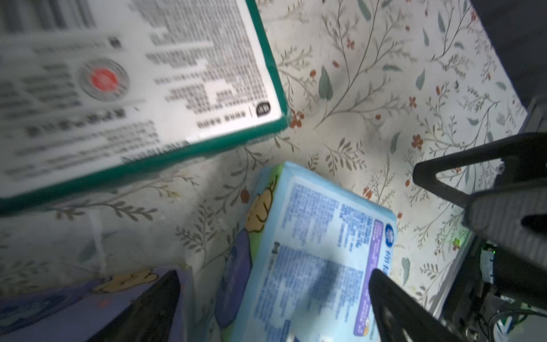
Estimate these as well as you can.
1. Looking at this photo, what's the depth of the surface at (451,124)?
That's 253 mm.
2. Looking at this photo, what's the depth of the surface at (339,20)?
That's 204 mm.
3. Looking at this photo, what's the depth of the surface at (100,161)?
That's 80 mm.
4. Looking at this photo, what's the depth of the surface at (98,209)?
That's 122 mm.
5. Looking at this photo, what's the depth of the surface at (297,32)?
That's 185 mm.
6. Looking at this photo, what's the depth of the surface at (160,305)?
That's 79 mm.
